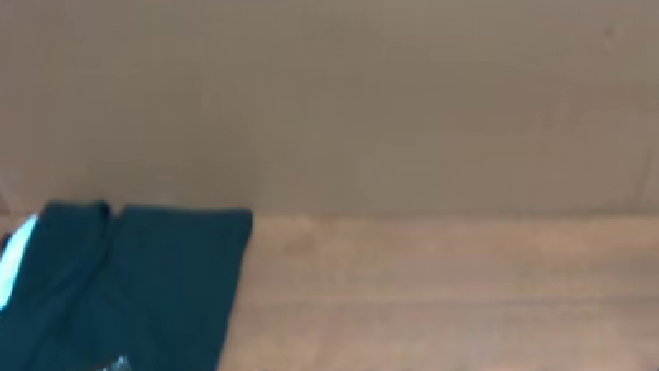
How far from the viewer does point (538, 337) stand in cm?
50.3

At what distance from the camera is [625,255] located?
60.5cm

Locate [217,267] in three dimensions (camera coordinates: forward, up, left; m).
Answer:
(0.593, -0.088, 0.117)

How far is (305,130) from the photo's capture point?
634mm

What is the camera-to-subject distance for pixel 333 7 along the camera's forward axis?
21.75 inches

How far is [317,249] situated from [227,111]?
0.613 feet

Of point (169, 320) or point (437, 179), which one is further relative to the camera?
point (437, 179)

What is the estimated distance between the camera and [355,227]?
673mm

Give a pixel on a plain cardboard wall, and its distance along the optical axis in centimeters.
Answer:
(442, 48), 56.9 centimeters

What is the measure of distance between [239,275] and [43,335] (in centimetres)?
18.9

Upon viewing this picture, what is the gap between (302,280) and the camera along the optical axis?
23.37 inches

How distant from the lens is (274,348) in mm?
511

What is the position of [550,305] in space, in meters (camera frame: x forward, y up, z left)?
(0.540, -0.127, -0.233)

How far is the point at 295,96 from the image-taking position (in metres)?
0.611

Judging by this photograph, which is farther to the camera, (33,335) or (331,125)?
(331,125)

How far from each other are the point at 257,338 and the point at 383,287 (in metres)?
0.142

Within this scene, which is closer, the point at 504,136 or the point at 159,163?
the point at 504,136

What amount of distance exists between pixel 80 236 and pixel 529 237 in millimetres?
517
